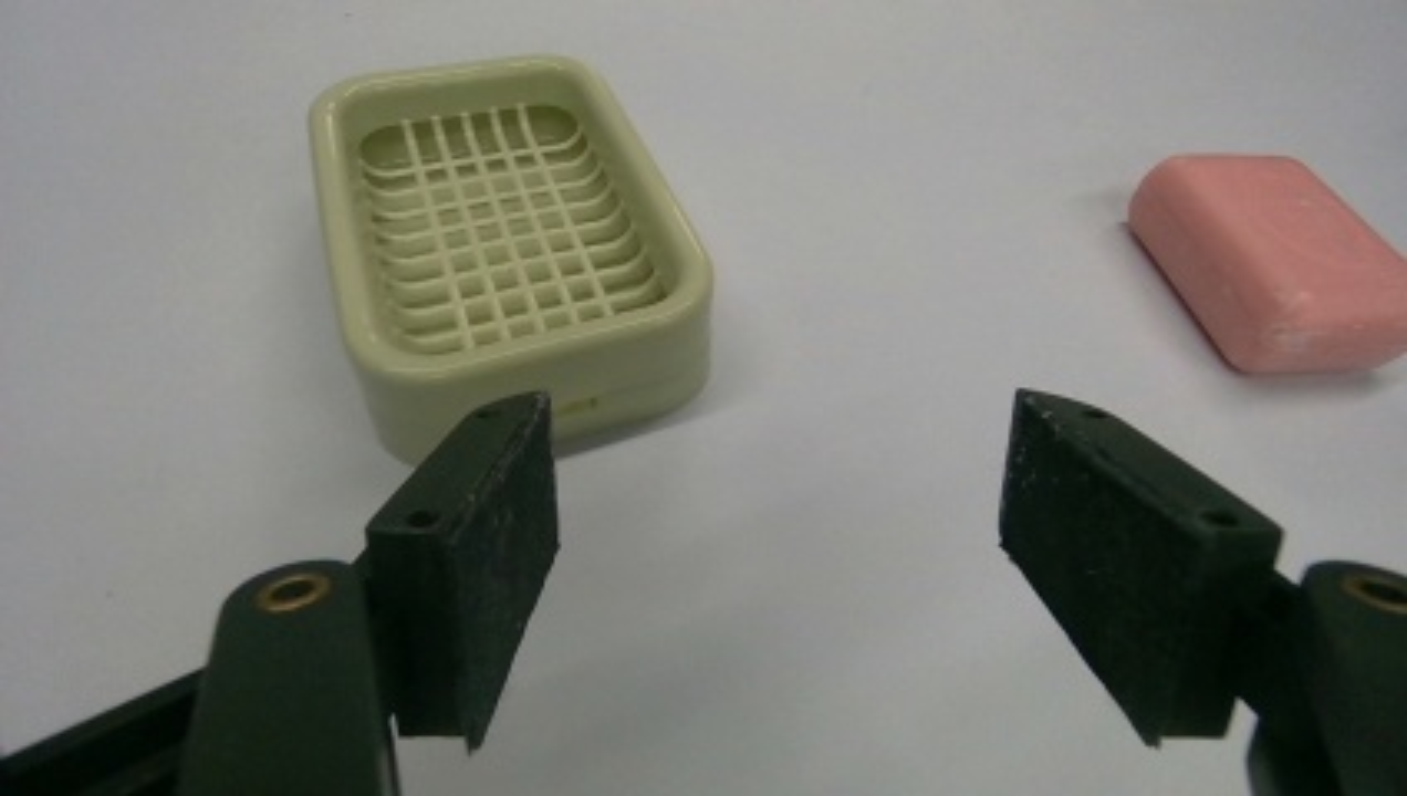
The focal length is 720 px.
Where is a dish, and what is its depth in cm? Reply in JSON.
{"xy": [506, 243], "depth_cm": 19.3}
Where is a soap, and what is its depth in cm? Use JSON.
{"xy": [1279, 253], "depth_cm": 20.2}
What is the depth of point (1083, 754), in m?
0.141
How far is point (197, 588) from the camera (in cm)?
14.6
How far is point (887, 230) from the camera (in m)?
0.235
